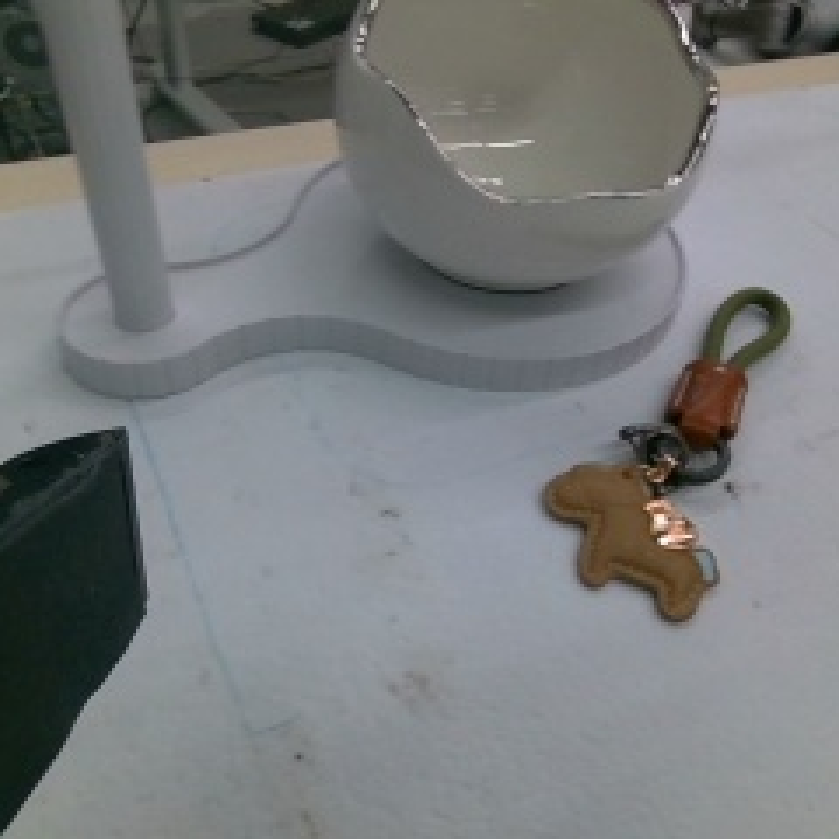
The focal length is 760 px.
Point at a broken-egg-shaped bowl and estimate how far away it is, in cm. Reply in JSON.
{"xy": [526, 141], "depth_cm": 31.9}
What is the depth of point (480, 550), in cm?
22.4
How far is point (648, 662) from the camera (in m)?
0.204
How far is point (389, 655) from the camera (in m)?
0.199
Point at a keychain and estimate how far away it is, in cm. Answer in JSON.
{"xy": [662, 463], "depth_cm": 24.4}
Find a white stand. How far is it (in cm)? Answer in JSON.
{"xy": [211, 344], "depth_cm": 25.9}
